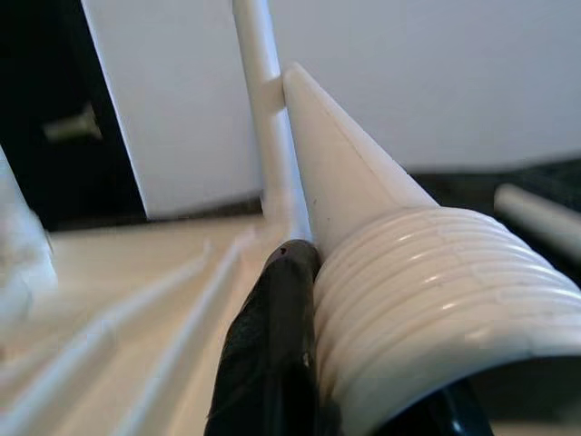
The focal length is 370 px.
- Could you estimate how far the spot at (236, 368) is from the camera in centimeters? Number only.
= 6.1
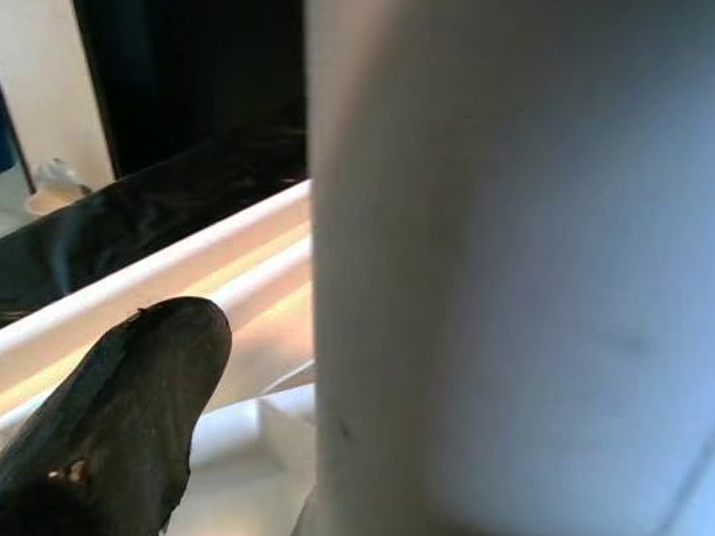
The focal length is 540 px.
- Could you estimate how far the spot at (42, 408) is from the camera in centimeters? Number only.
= 6.5
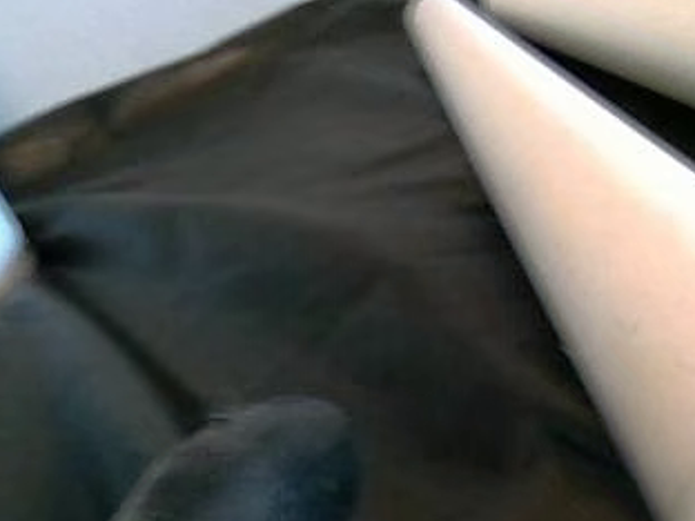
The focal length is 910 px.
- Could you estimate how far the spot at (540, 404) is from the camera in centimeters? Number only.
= 12.6
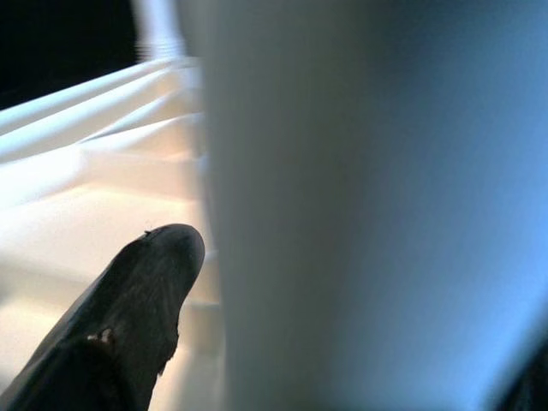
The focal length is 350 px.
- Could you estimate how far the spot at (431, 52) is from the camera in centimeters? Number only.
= 5.5
